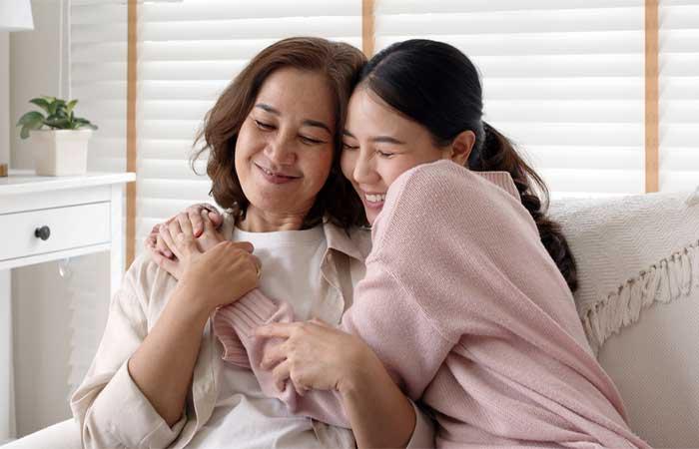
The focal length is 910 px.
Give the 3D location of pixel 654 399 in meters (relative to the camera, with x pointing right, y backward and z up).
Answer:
(0.48, -1.44, -0.28)

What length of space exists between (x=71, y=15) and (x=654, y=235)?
2221 millimetres

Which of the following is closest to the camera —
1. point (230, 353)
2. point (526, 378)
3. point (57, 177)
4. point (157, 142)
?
point (526, 378)

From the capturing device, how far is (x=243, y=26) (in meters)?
2.89

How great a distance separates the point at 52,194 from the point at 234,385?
118 cm

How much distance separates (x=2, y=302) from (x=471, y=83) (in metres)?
2.05

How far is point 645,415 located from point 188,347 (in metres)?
0.72

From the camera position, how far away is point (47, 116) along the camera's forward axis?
282 cm

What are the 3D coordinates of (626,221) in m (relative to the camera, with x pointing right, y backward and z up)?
(0.47, -1.55, 0.01)

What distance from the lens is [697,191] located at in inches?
60.7

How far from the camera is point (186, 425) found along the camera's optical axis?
4.78ft

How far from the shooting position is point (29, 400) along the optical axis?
3.11m

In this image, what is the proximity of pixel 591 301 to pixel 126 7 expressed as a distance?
2065 millimetres

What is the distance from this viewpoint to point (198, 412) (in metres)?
1.43

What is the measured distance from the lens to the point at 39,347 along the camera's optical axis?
311 cm

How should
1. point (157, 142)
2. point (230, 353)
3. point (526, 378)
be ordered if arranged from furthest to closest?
point (157, 142), point (230, 353), point (526, 378)

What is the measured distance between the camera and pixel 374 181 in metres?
1.46

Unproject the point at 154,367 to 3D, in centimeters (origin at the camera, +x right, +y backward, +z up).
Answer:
(-30, -140, -22)

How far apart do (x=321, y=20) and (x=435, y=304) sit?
176 centimetres

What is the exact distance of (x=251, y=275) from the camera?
1468 millimetres

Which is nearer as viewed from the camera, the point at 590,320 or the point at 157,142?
the point at 590,320

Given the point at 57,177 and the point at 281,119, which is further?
the point at 57,177

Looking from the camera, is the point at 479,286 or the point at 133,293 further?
the point at 133,293
